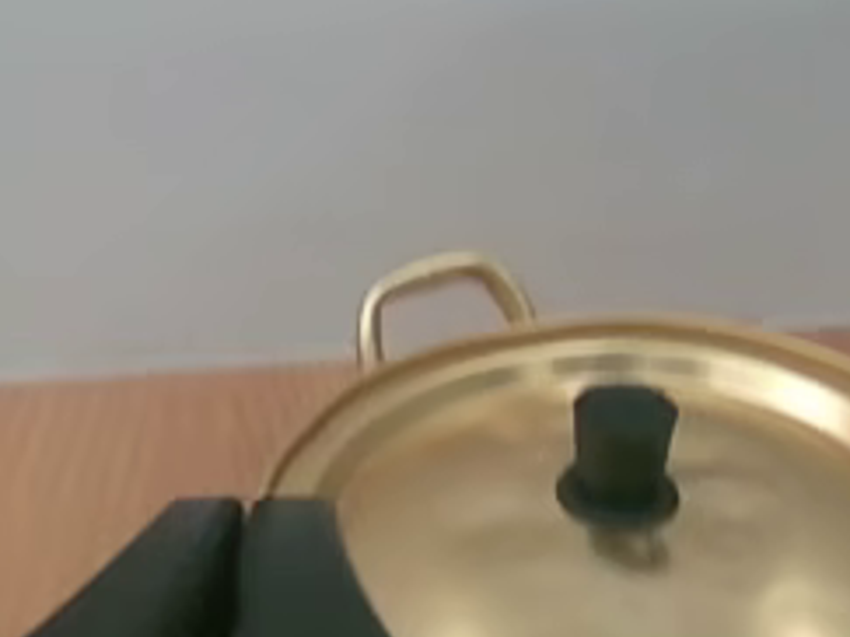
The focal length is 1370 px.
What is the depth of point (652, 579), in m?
0.28
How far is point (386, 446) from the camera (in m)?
0.35
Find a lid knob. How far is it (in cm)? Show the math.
Pixel: (617, 484)
Edge pixels: (617, 386), (617, 526)
Size in the image = 526 - 386 = 140 px
Real size ≈ 3.1 cm
Distance from the camera = focal length × real size / size in the image = 1370 × 3.1 / 140 = 30.3 cm
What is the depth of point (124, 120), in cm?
48.0
